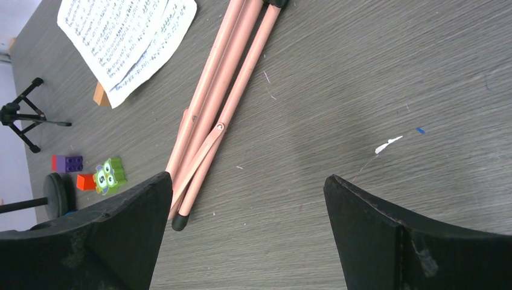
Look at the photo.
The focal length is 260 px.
Distance from the fingertips to the wooden block @ (100, 98): 40.8 cm.
